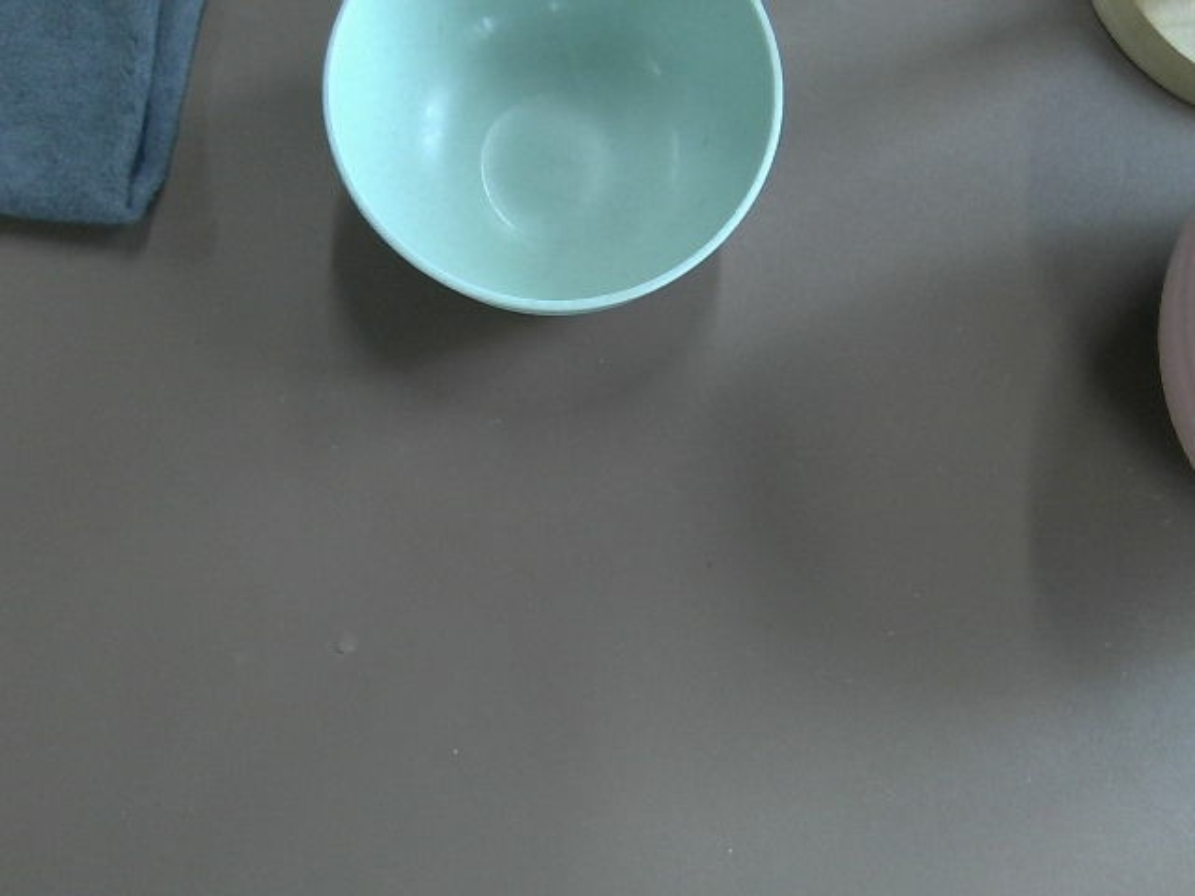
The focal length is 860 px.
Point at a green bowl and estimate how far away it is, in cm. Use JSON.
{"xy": [553, 154], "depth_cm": 30.1}
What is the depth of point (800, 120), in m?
0.31
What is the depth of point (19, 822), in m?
0.28
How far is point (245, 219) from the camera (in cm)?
30.2
